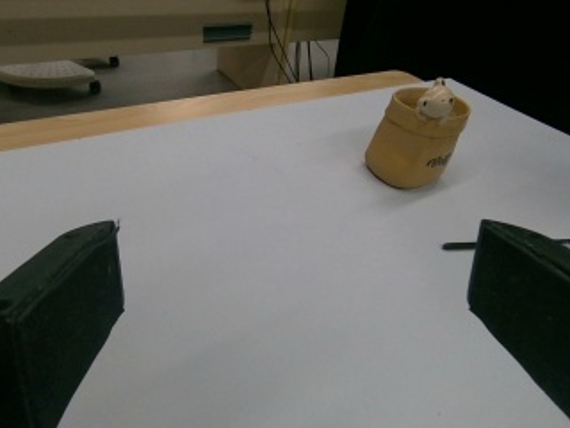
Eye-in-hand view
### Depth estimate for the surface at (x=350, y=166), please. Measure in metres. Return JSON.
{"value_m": 0.413}

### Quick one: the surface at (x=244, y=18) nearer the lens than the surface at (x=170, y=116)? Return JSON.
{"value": false}

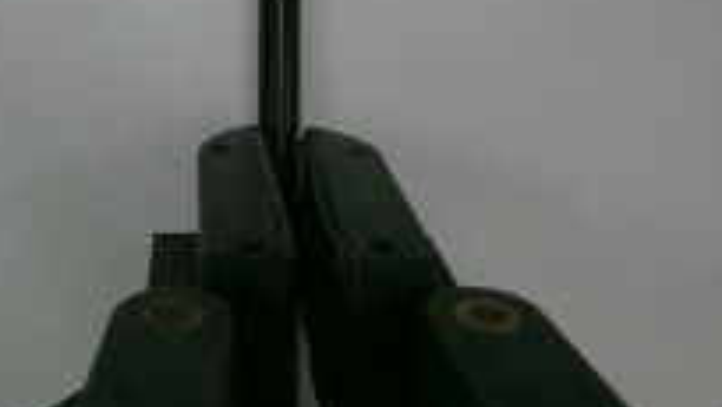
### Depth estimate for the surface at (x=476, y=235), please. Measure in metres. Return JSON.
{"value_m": 0.117}

